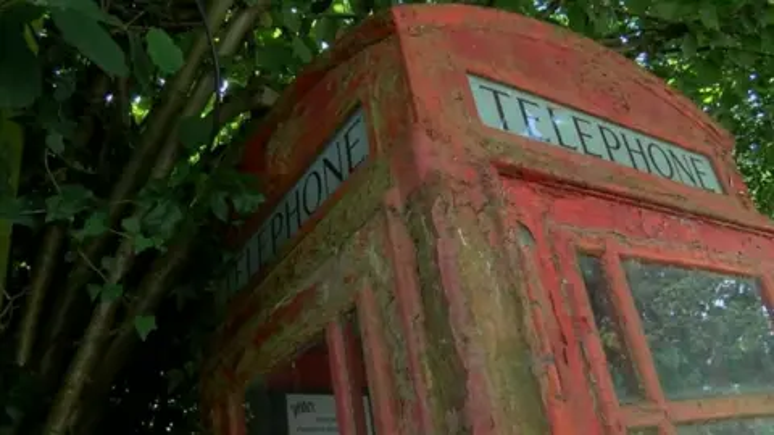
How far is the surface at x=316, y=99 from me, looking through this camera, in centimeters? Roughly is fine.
The camera is 158 cm from the surface at x=316, y=99.
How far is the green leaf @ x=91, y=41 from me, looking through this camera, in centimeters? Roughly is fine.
The camera is 122 cm from the green leaf @ x=91, y=41.
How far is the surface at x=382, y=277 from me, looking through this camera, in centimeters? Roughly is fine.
The camera is 134 cm from the surface at x=382, y=277.
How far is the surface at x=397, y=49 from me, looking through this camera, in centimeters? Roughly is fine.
The camera is 144 cm from the surface at x=397, y=49.
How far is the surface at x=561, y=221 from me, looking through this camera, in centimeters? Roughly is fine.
The camera is 137 cm from the surface at x=561, y=221.
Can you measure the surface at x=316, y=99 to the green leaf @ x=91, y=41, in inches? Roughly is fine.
I get 16 in.
